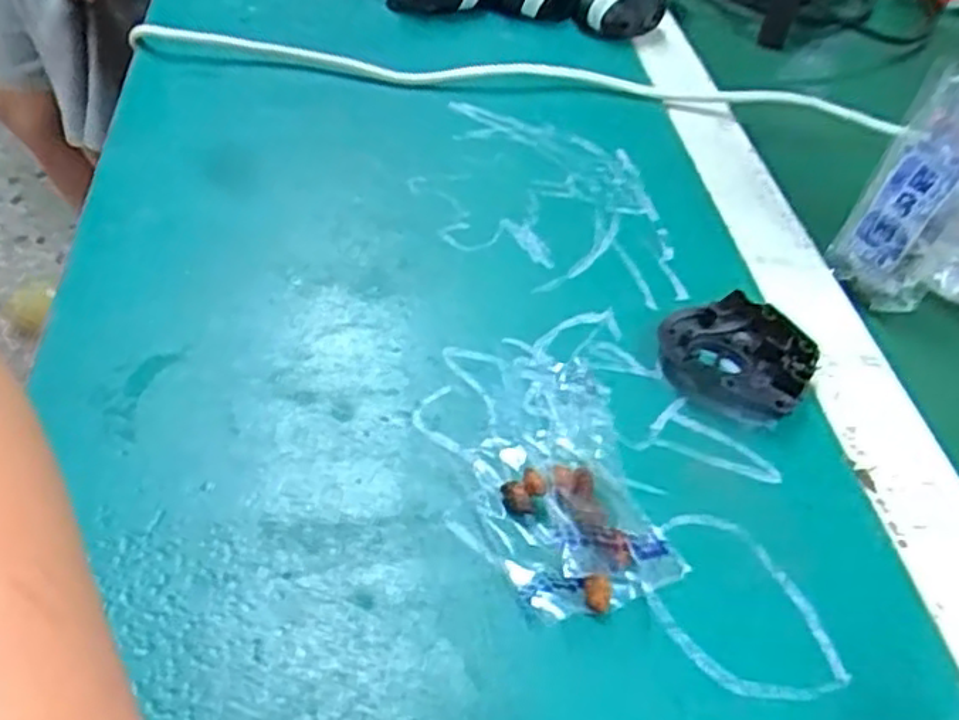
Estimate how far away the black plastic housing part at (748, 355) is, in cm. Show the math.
Endpoints: (661, 321), (806, 389)
Actual size ≈ 6.4 cm
Apparent size = √((806 - 661)² + (389 - 321)²) = 160 px
Focal length ≈ 880 px
Distance = focal length · actual size / apparent size = 880 · 6.4 / 160 = 35.2 cm
